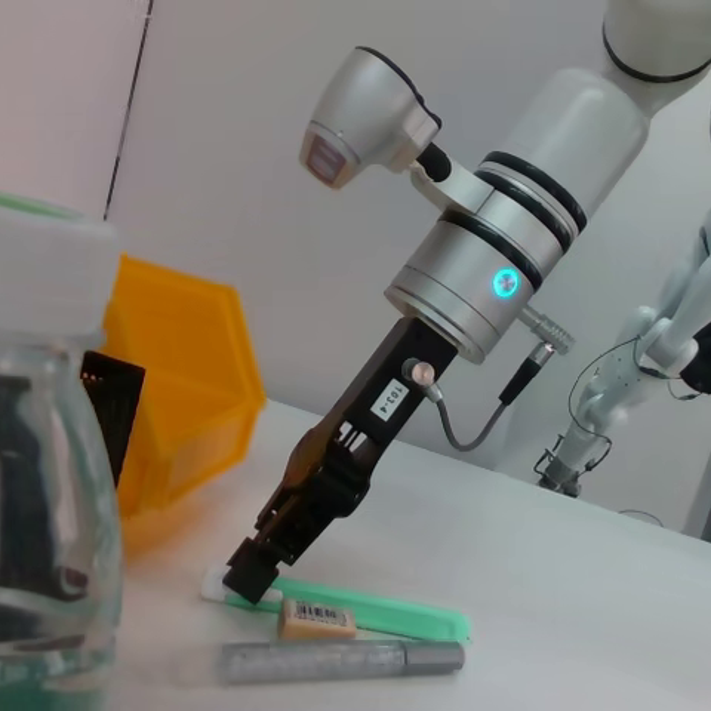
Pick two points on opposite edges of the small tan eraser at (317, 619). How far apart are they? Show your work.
Physical size: about 3.4 cm
Endpoints: (279, 619), (354, 619)
Size in the image = 354 - 279 = 75 px
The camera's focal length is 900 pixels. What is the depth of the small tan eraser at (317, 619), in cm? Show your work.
Distance from the camera = focal length * physical size / size in the image = 900 * 3.4 / 75 = 40.8 cm
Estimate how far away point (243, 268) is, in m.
0.80
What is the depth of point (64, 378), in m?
0.14
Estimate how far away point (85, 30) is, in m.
0.70
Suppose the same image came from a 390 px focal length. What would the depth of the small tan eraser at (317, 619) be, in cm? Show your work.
Distance from the camera = focal length * physical size / size in the image = 390 * 3.4 / 75 = 17.7 cm
